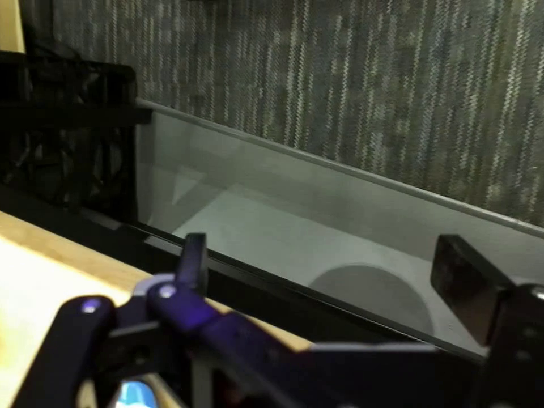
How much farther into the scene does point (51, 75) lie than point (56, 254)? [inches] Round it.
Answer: 31 inches
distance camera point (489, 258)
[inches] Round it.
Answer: 44 inches
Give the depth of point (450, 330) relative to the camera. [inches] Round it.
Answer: 46 inches
